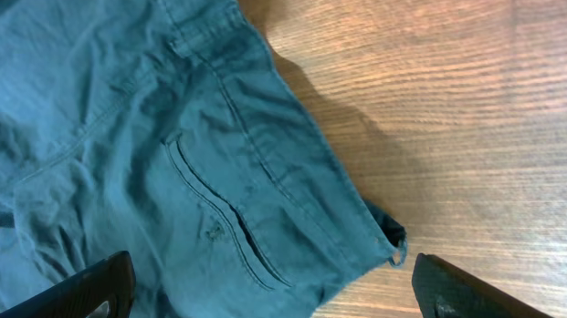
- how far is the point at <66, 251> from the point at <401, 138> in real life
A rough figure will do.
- Looks like 30 cm.
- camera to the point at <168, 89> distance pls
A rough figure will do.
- About 20 cm from the camera.
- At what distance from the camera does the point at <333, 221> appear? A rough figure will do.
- It's 17 cm away.
